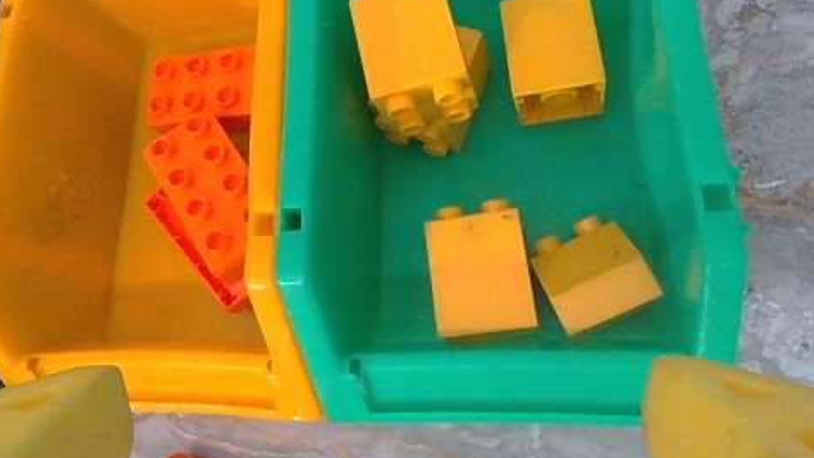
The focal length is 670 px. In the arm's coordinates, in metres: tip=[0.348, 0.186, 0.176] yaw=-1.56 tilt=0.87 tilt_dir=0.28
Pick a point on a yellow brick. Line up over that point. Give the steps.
Yellow brick: at (555, 57)
Going straight down, the gripper lands at: (508, 401)
Gap right in the image ~ 0.026 m
Gap up in the image ~ 0.111 m
Image right, in the arm's axes = (cos(yaw), sin(yaw)) = (cos(-1.56), sin(-1.56)) = (0.011, -1.000)
Image up, in the arm's axes = (-sin(yaw), cos(yaw)) = (1.000, 0.011)
Move = gap right * image right + gap up * image up = 0.026 * (0.011, -1.000) + 0.111 * (1.000, 0.011) = (0.111, -0.025) m
New position = tip + move = (0.348, 0.186) + (0.111, -0.025) = (0.459, 0.161) m
Distance to move = sqrt(0.111**2 + (-0.025)**2) = 0.114 m
Lined up to begin with (within 0.02 m)? 0.114 >= 0.02, so no
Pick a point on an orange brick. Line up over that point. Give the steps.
Orange brick: at (195, 160)
Going straight down, the gripper lands at: (508, 401)
Gap right in the image ~ -0.112 m
Gap up in the image ~ 0.089 m
Image right, in the arm's axes = (cos(yaw), sin(yaw)) = (cos(-1.56), sin(-1.56)) = (0.011, -1.000)
Image up, in the arm's axes = (-sin(yaw), cos(yaw)) = (1.000, 0.011)
Move = gap right * image right + gap up * image up = -0.112 * (0.011, -1.000) + 0.089 * (1.000, 0.011) = (0.088, 0.113) m
New position = tip + move = (0.348, 0.186) + (0.088, 0.113) = (0.436, 0.299) m
Distance to move = sqrt(0.088**2 + 0.113**2) = 0.143 m
Lined up to begin with (within 0.02 m)? 0.143 >= 0.02, so no
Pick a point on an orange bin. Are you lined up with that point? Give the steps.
Orange bin: at (61, 272)
Going straight down, the gripper lands at: (508, 401)
Gap right in the image ~ -0.168 m
Gap up in the image ~ 0.050 m
Image right, in the arm's axes = (cos(yaw), sin(yaw)) = (cos(-1.56), sin(-1.56)) = (0.011, -1.000)
Image up, in the arm's axes = (-sin(yaw), cos(yaw)) = (1.000, 0.011)
Move = gap right * image right + gap up * image up = -0.168 * (0.011, -1.000) + 0.050 * (1.000, 0.011) = (0.048, 0.169) m
New position = tip + move = (0.348, 0.186) + (0.048, 0.169) = (0.396, 0.355) m
Distance to move = sqrt(0.048**2 + 0.169**2) = 0.176 m
Lined up (within 0.02 m)? 0.176 >= 0.02, so no
